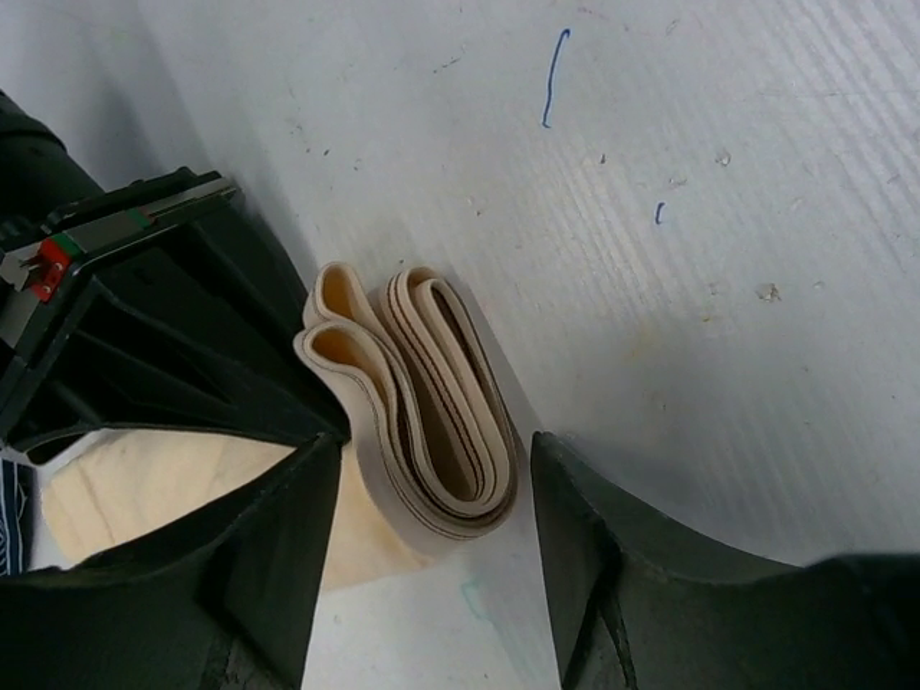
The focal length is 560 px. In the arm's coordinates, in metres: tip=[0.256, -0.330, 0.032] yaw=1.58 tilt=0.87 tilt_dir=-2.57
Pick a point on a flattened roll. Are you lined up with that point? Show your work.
Flattened roll: at (431, 410)
Where the gripper would land if lowered straight down: (438, 442)
Gap right in the image ≈ -0.007 m
Gap up in the image ≈ 0.006 m
Image right, in the arm's axes = (cos(yaw), sin(yaw)) = (cos(1.58), sin(1.58)) = (-0.009, 1.000)
Image up, in the arm's axes = (-sin(yaw), cos(yaw)) = (-1.000, -0.009)
Move = gap right · image right + gap up · image up = -0.007 · (-0.009, 1.000) + 0.006 · (-1.000, -0.009) = (-0.006, -0.007) m
Goal = tip + move = (0.256, -0.330) + (-0.006, -0.007) = (0.250, -0.337) m
Distance to move = √((-0.006)² + (-0.007)²) = 0.009 m
Lined up (within 0.02 m)? 0.009 < 0.02, so yes
